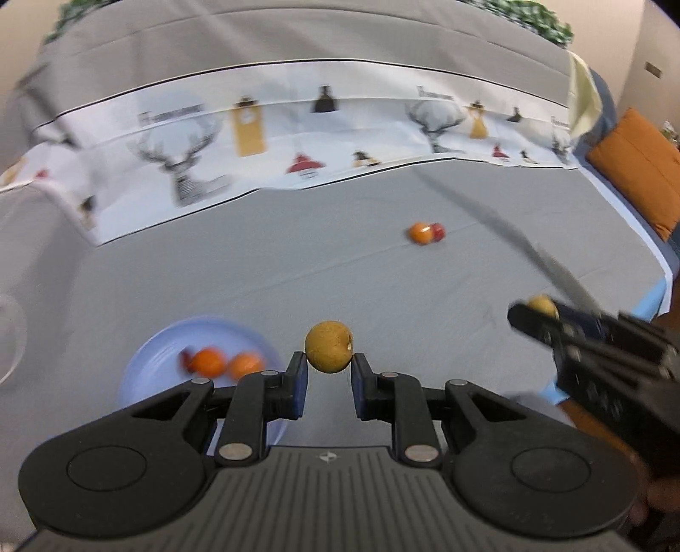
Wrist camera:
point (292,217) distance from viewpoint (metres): 0.525
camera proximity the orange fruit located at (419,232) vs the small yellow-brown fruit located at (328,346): small yellow-brown fruit
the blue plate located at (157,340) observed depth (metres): 0.333
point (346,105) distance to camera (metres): 0.603
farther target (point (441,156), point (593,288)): point (441,156)
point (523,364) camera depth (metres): 0.373
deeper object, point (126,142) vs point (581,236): point (581,236)
